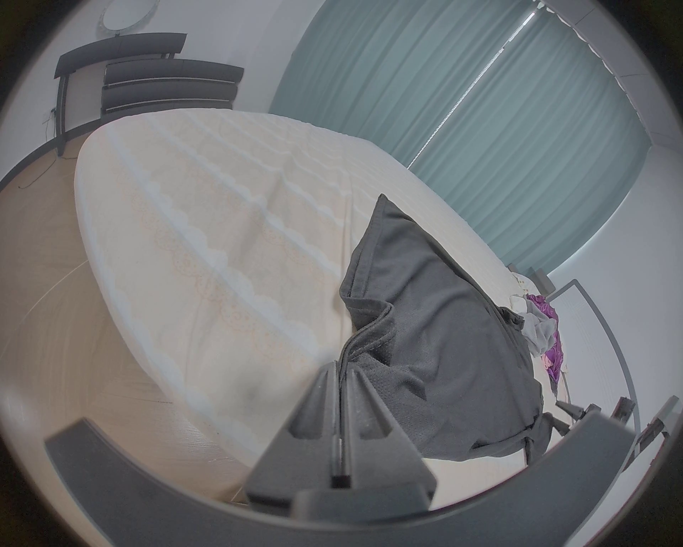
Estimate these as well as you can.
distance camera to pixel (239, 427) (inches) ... 3
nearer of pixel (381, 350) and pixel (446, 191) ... pixel (381, 350)
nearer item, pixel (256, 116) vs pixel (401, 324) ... pixel (401, 324)
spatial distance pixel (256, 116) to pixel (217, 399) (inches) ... 23
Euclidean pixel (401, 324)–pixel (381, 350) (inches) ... 2
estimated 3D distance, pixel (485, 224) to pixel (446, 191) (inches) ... 18
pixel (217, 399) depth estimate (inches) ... 3
